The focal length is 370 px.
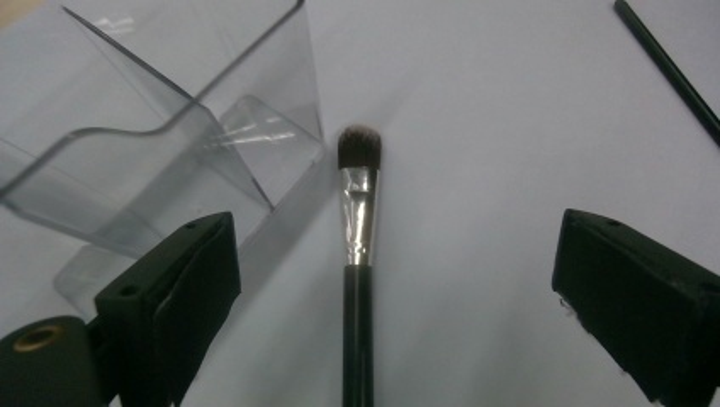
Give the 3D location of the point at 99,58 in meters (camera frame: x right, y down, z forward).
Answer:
(-0.141, -0.079, 0.198)

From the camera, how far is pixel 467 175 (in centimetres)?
17.6

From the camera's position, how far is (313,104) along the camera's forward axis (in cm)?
14.0

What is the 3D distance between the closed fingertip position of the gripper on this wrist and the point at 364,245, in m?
0.050

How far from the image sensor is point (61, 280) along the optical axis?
0.156 metres

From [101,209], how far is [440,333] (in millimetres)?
126

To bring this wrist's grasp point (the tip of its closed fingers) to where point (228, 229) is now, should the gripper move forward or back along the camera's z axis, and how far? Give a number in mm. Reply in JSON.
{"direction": "back", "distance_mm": 24}

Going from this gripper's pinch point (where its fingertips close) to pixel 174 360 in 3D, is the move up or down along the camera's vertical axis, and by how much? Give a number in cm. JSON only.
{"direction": "down", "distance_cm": 2.1}

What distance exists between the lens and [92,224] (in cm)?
8.3

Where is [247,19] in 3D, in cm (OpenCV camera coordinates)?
(-6.5, -10.5, 20.8)

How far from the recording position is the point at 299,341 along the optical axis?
0.491 feet

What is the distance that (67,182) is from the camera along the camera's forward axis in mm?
72

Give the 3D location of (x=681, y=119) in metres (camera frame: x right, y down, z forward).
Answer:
(0.165, -0.043, 0.188)

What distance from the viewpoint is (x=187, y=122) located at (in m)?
0.089

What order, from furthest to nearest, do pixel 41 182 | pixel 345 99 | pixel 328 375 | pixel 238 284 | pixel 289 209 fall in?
pixel 345 99 → pixel 289 209 → pixel 328 375 → pixel 238 284 → pixel 41 182

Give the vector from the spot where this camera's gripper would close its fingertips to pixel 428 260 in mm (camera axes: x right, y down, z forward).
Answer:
(20, 17, 48)

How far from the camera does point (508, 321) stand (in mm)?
153

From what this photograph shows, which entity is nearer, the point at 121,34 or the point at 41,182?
the point at 41,182

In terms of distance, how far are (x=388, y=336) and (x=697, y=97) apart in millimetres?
199

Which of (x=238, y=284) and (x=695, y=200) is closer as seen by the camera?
(x=238, y=284)

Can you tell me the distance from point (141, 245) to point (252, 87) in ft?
0.331

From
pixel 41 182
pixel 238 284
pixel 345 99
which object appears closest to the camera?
pixel 41 182

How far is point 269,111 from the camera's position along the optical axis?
116 millimetres

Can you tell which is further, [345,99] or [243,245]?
[345,99]

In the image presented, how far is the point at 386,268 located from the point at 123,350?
0.112 metres

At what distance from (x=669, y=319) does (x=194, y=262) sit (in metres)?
0.087

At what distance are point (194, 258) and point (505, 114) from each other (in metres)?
0.167
